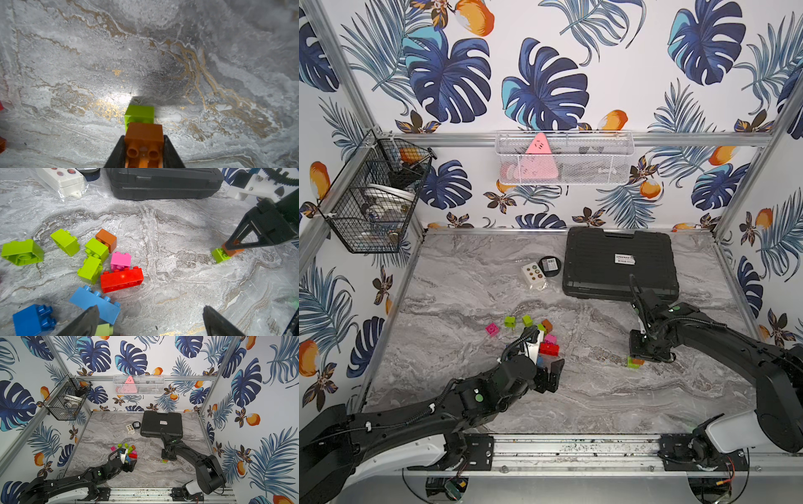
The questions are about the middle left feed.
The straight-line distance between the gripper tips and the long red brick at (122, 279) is 9 centimetres.
